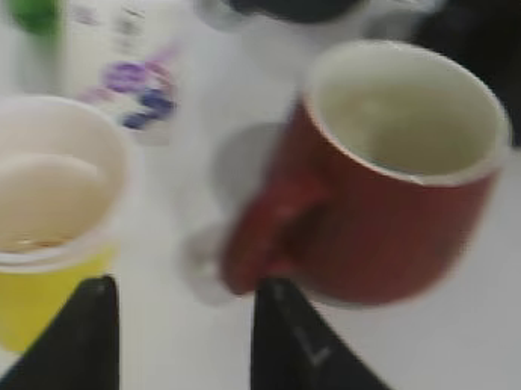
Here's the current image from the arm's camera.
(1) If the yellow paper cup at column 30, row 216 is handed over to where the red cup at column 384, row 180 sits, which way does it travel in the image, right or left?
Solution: right
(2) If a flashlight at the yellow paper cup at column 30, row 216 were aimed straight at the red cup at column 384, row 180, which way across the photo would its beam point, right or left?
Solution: right
